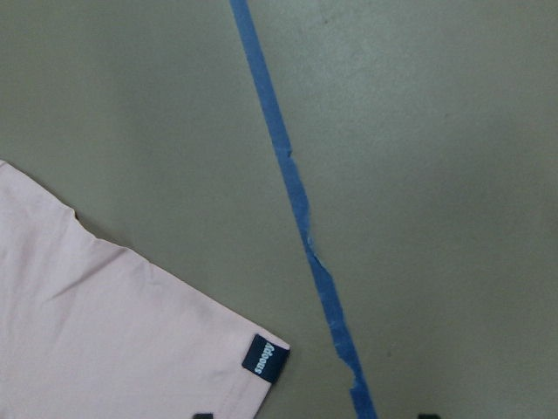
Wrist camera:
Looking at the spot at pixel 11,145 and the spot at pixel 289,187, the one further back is the spot at pixel 11,145.
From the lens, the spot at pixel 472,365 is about 18.6 cm away.
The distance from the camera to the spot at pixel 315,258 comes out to 20.6 cm.
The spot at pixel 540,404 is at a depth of 17.9 cm.
